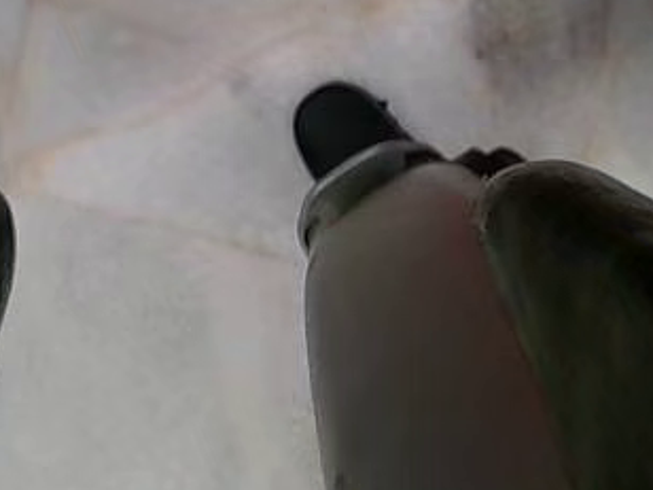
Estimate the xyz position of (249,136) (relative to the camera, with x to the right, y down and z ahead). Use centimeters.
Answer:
(-5.6, -7.8, 61.8)

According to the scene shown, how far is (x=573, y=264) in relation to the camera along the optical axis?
8.8 cm

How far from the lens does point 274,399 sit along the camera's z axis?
0.664 meters

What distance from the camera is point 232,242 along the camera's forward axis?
0.637 m

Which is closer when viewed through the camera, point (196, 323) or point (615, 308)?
point (615, 308)

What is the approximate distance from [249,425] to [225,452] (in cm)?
3.0

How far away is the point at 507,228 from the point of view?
0.337 feet

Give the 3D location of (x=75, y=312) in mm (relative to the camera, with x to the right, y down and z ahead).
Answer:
(-195, 53, 656)

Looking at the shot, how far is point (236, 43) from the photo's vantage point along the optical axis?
601mm

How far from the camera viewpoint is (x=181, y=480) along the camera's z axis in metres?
0.686

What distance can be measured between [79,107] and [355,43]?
0.206 m

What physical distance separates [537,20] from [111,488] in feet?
1.570

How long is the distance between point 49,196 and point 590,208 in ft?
1.944

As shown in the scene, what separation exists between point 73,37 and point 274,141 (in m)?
0.166

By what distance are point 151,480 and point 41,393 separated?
0.364ft

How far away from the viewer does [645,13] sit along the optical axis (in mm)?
593

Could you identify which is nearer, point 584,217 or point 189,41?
point 584,217

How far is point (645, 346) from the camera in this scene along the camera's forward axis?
7.7 centimetres

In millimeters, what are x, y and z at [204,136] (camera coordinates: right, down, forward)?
(-89, -78, 618)

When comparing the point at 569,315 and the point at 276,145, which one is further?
the point at 276,145

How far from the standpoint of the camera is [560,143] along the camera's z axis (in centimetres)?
61.8
